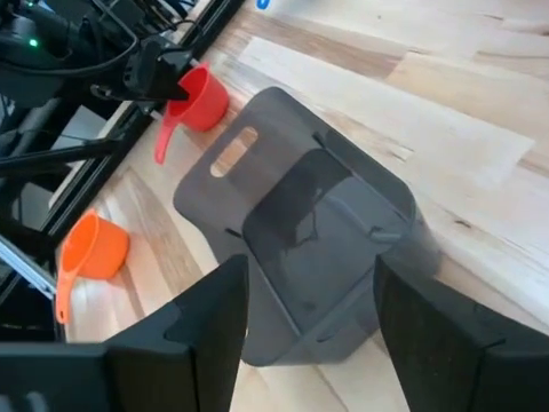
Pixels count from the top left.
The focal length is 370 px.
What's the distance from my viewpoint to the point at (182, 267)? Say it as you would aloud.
Forty-two centimetres

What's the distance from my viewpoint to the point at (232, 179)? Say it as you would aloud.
Thirty-five centimetres

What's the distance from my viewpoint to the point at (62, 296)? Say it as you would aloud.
Forty-seven centimetres

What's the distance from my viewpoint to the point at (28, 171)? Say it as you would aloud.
Fifty-eight centimetres

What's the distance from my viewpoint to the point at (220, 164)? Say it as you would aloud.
Thirty-four centimetres

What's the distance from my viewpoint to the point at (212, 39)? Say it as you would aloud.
Sixty-three centimetres

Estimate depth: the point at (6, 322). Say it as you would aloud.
Sixty-nine centimetres

